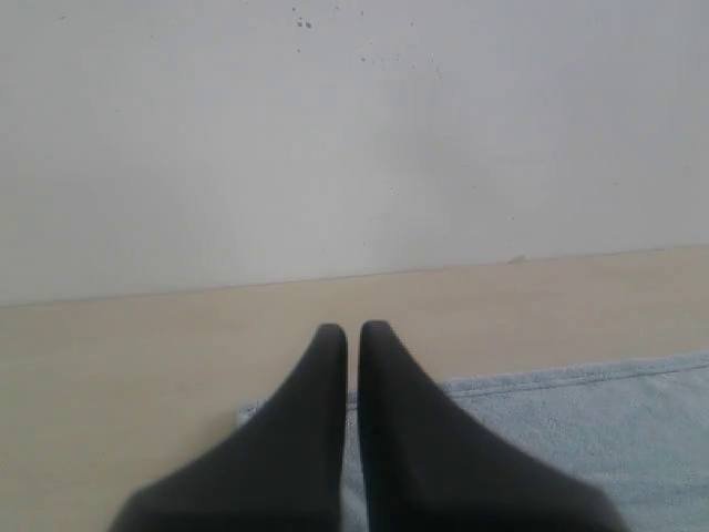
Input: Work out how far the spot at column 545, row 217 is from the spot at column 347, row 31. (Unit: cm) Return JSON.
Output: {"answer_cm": 36.7}
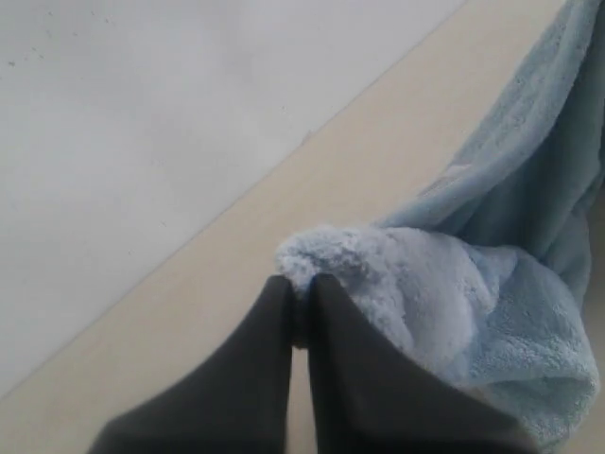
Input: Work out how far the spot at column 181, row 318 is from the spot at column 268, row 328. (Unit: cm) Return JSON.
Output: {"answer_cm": 48.5}
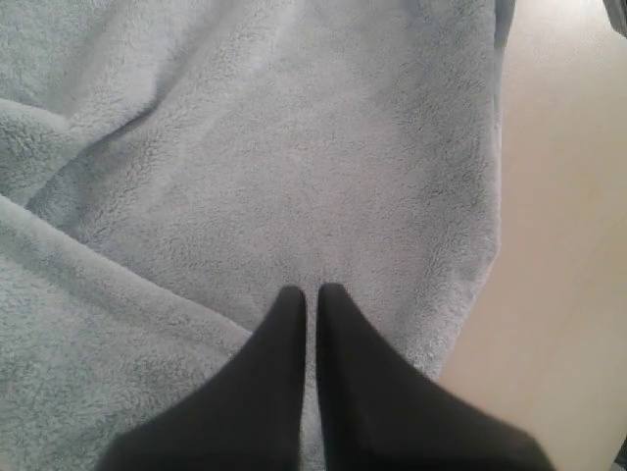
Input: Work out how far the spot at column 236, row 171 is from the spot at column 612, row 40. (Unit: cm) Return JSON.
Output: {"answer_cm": 33.7}
